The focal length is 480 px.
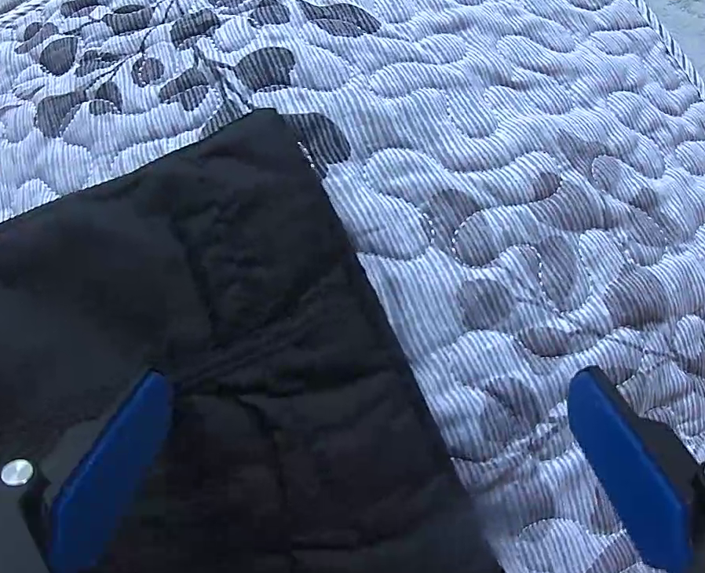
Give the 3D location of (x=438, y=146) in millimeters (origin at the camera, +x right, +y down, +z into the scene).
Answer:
(28, -45, 149)

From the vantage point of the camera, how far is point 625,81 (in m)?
0.159

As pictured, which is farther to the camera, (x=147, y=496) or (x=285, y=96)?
(x=285, y=96)

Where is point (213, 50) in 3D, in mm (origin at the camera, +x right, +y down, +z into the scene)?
(-54, -88, 162)

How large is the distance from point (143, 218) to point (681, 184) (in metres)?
0.187

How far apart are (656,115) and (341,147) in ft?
0.413

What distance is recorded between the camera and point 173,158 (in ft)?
0.469

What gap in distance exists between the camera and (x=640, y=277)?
13.5 cm

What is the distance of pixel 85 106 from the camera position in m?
0.155

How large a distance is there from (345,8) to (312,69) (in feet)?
0.117

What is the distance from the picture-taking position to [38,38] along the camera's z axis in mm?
167

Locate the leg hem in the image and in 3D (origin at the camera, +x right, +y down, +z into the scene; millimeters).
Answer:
[352, 290], at (0, 1, 133)

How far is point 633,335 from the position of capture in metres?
0.132

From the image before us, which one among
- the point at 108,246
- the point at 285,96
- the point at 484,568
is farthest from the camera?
the point at 285,96

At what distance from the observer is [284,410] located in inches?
4.78

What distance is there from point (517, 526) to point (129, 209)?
148 mm

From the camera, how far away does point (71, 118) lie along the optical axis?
6.06 inches

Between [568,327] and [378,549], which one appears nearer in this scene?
[378,549]
